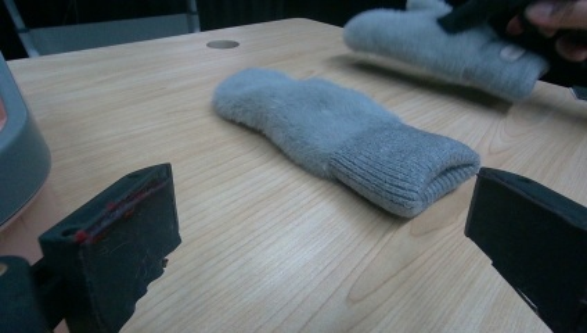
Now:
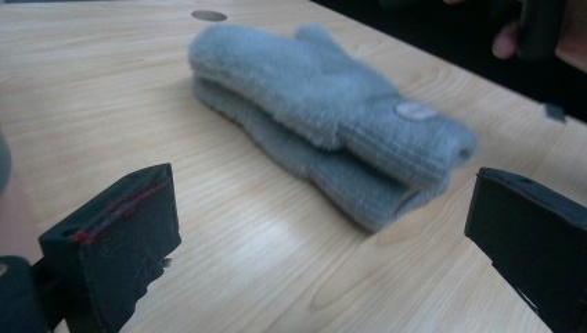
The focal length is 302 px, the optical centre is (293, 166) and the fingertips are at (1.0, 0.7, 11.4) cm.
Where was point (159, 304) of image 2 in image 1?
[193, 305]
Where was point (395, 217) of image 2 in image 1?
[426, 205]
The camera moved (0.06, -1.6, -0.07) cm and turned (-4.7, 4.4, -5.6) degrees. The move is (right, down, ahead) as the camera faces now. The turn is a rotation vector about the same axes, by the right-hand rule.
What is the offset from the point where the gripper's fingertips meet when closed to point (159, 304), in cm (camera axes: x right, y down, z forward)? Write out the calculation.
Match in image 1: (193, 305)
Lens distortion: small
With the camera's turn undone = (193, 305) rotated by (4.7, -4.4, 5.6) degrees = (158, 268)
Parallax in y = 268 − 304 = -36 px
Pixels from centre = 268 − 166 = 102 px
Depth = (focal length × move down − pixels from centre × move ahead) ÷ parallax = (302 × (-1.6) − 102 × (-0.07)) ÷ (-36) = (-483.2 − (-7.14)) ÷ (-36) = -476.06 ÷ (-36) = 13.2 cm
Right of the camera = (x − centre x) × depth ÷ focal length = (159 − 293) × 13.2 ÷ 302 = -5.9 cm
Down from the camera = (y − centre y) × depth ÷ focal length = (304 − 166) × 13.2 ÷ 302 = 6.0 cm
Offset = (right, down, depth) − fingertips = (-5.9, 6.0, 13.2) − (1.0, 0.7, 11.4) = (-6.9, 5.3, 1.8) cm
Between the fingers? no
